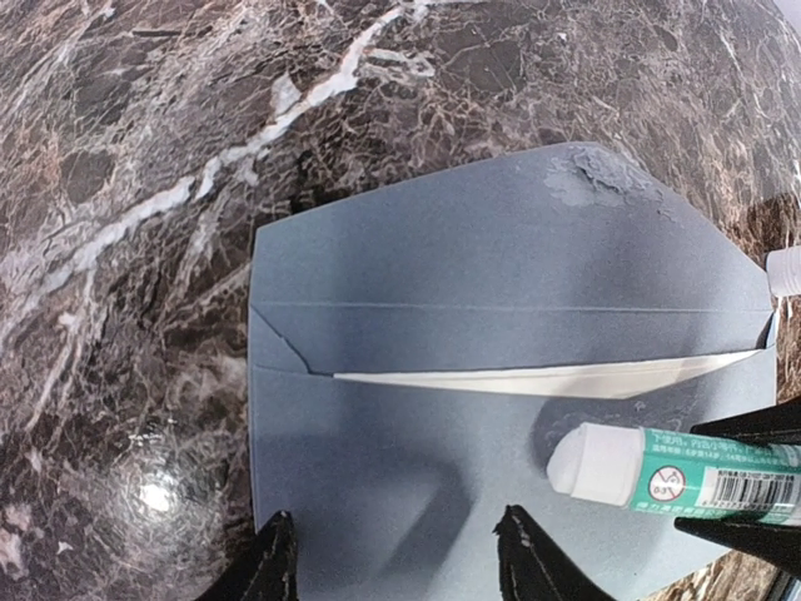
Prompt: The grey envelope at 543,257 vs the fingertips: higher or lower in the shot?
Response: Higher.

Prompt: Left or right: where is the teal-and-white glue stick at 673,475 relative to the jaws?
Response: Right.

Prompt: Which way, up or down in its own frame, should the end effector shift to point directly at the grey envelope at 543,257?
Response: Up.

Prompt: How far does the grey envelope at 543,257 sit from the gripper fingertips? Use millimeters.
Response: 84 mm.

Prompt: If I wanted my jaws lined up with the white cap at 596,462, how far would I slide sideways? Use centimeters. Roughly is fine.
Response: Right 5 cm.

